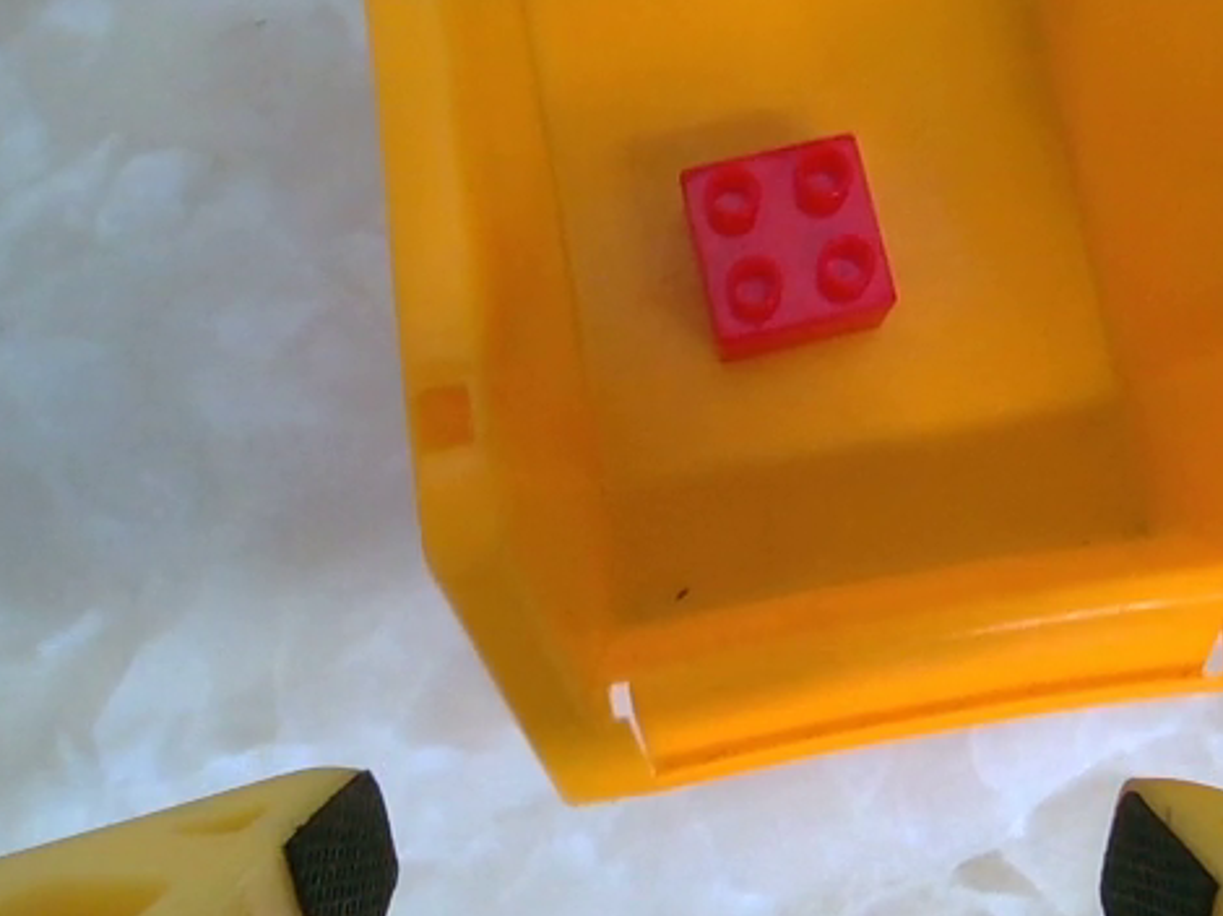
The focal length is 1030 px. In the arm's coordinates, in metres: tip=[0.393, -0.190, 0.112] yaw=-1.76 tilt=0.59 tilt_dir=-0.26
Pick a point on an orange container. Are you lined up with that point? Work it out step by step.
Orange container: pixel (912, 690)
Spot straight below the gripper: (727, 737)
Offset right in the picture ≈ 0.028 m
Offset up in the picture ≈ 0.006 m
Picture right, in the arm's axes = (cos(yaw), sin(yaw)) = (cos(-1.76), sin(-1.76)) = (-0.188, -0.982)
Picture up, in the arm's axes = (-sin(yaw), cos(yaw)) = (0.982, -0.188)
Move = offset right × picture right + offset up × picture up = 0.028 × (-0.188, -0.982) + 0.006 × (0.982, -0.188) = (0.001, -0.029) m
Goal = tip + move = (0.393, -0.190) + (0.001, -0.029) = (0.394, -0.219) m
Length of the move = √(0.001² + (-0.029)²) = 0.029 m
Lined up (within 0.02 m)? 0.029 ≥ 0.02, so no
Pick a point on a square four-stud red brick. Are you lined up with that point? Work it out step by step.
Square four-stud red brick: pixel (789, 245)
Spot straight below the gripper: (727, 737)
Offset right in the picture ≈ 0.011 m
Offset up in the picture ≈ 0.081 m
Picture right, in the arm's axes = (cos(yaw), sin(yaw)) = (cos(-1.76), sin(-1.76)) = (-0.188, -0.982)
Picture up, in the arm's axes = (-sin(yaw), cos(yaw)) = (0.982, -0.188)
Move = offset right × picture right + offset up × picture up = 0.011 × (-0.188, -0.982) + 0.081 × (0.982, -0.188) = (0.077, -0.026) m
Goal = tip + move = (0.393, -0.190) + (0.077, -0.026) = (0.470, -0.216) m
Length of the move = √(0.077² + (-0.026)²) = 0.081 m
Lined up (within 0.02 m)? 0.081 ≥ 0.02, so no
